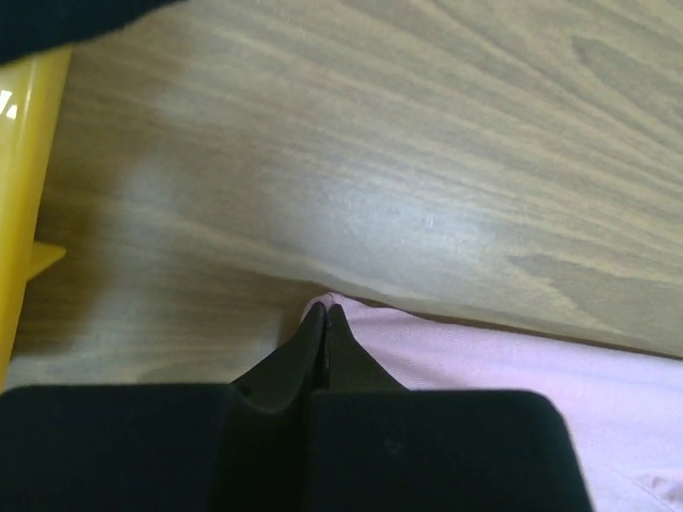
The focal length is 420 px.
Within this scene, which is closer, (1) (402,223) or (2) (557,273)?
(1) (402,223)

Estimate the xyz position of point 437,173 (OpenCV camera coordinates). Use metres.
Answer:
(0.037, -0.035, 0.167)

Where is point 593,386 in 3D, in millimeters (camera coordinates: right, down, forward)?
(133, 67, 221)

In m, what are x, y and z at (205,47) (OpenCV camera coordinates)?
(-0.044, -0.068, 0.131)

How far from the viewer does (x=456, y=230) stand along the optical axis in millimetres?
176

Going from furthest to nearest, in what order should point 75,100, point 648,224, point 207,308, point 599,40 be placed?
point 648,224
point 599,40
point 207,308
point 75,100

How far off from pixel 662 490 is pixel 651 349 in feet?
0.333

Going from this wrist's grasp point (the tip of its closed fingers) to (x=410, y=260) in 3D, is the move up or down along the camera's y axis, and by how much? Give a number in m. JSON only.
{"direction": "up", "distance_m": 0.019}

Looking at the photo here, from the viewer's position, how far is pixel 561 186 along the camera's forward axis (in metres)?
0.188

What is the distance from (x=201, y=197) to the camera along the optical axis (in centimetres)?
14.1

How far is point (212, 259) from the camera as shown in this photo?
0.484ft

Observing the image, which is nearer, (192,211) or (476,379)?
(192,211)

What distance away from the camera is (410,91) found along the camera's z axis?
156mm

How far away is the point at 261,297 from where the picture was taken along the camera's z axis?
15.6cm

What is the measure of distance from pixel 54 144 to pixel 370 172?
103 millimetres

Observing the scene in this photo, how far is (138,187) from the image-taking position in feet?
0.442

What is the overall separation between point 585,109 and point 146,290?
0.639ft

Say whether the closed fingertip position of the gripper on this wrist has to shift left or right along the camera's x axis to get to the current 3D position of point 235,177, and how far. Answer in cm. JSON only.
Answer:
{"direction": "left", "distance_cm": 3.1}

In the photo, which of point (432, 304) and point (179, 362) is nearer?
point (179, 362)

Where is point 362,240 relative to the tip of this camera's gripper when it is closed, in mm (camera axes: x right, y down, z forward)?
(13, -27, 14)

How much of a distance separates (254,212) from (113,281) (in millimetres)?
52

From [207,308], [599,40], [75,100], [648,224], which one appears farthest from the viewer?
[648,224]

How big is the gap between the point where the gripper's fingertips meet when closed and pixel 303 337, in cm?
4.0

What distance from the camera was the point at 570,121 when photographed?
0.181 m

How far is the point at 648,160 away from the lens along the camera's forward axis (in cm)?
20.1

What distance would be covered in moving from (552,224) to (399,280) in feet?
0.260

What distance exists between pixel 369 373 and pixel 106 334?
10.3 cm
